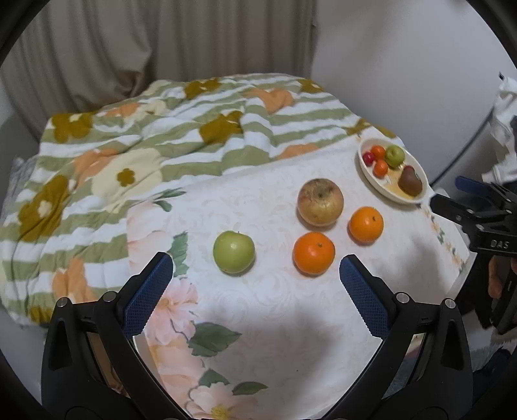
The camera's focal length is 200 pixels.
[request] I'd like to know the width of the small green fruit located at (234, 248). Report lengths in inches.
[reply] ~2.0 inches
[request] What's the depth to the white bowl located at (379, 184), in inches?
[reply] ~12.6 inches
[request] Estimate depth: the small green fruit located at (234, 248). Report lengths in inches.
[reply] ~9.1 inches
